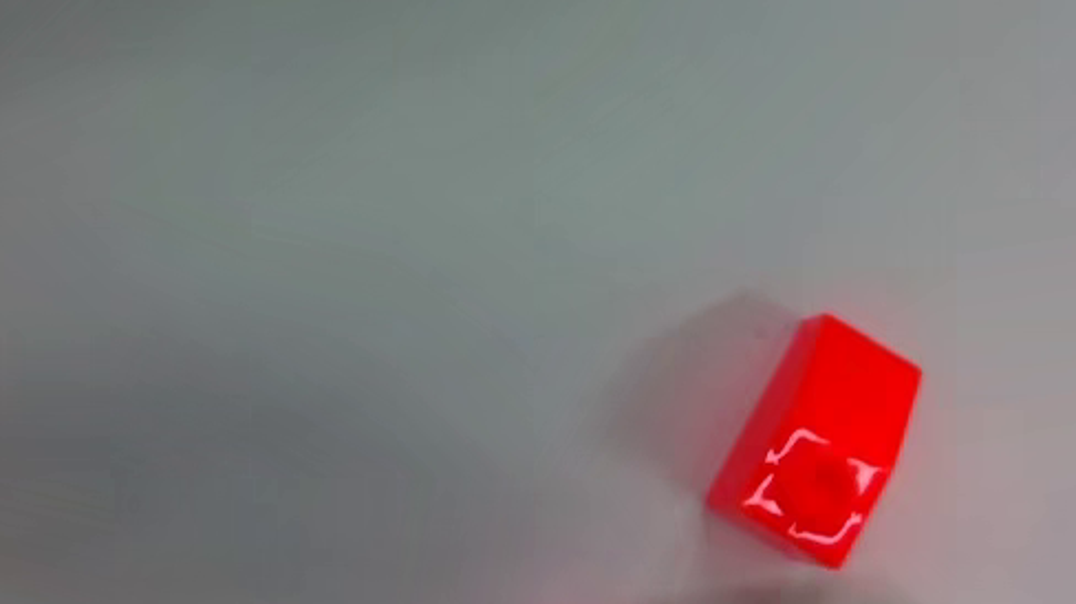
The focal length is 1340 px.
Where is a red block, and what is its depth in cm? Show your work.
Pixel: (810, 464)
Edges: (770, 537), (877, 344)
Span in pixels = sqrt((877 - 770)^2 + (537 - 344)^2) = 221 px
Real span ≈ 3.1 cm
Distance from the camera = focal length * real span / span in pixels = 1340 * 3.1 / 221 = 18.8 cm
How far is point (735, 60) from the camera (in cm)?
20.1
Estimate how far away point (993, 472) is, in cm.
19.0
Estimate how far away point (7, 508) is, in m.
0.19
